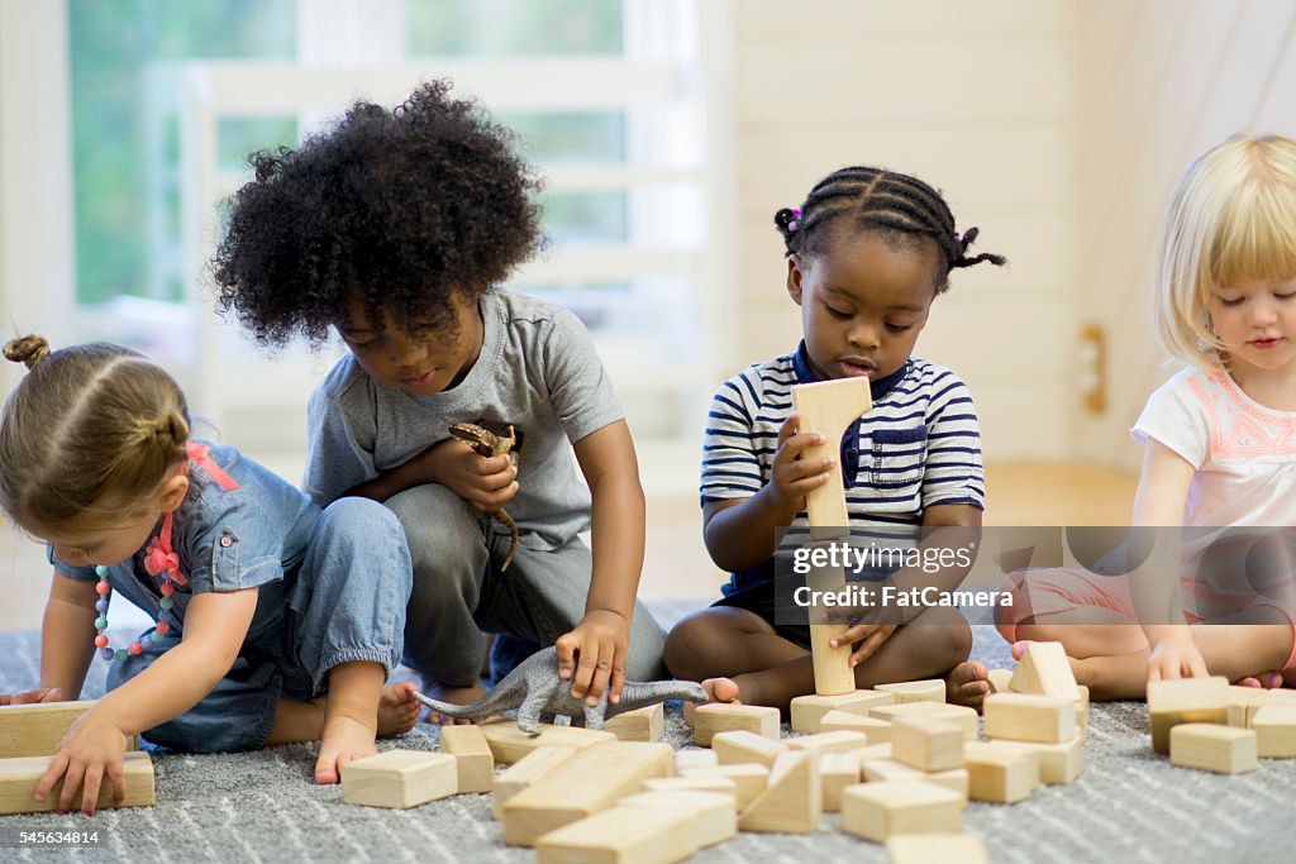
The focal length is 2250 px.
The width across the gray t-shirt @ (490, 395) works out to 1 foot.
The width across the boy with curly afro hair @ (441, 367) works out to 1 foot.
